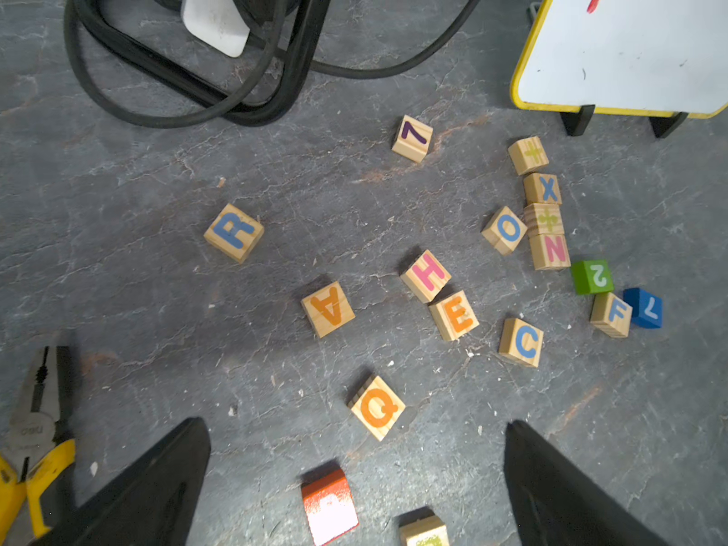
Q1. Give me the direct distance from the point at (443, 511) to the point at (106, 51).
[1] 41.7 centimetres
[2] 195.7 centimetres
[3] 90.3 centimetres
[4] 19.2 centimetres
A1. 1

Q2. Which is farther away in this picture, the point at (517, 224) or the point at (91, 196)?
[1] the point at (91, 196)
[2] the point at (517, 224)
A2. 2

Q3. Is the point at (106, 51) less than 10 centimetres from the camera?
[1] Yes
[2] No
A3. 2

Q4. Estimate how far from the lens the point at (443, 511) is.
[1] 23.0 centimetres
[2] 11.9 centimetres
A4. 1

Q5. What's the camera depth reading for the point at (352, 265)?
[1] 13.7 centimetres
[2] 45.4 centimetres
[3] 24.9 centimetres
A5. 3

Q6. Is the camera more than 30 centimetres away from the point at (82, 387)?
[1] No
[2] Yes
A6. 1

